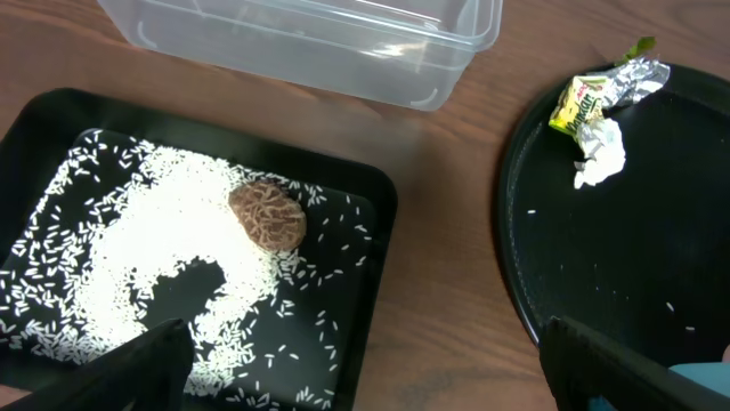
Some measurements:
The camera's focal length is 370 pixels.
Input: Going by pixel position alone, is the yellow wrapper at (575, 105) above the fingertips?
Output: yes
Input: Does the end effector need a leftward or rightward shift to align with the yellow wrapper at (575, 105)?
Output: right
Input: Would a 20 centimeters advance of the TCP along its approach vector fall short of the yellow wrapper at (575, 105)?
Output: yes
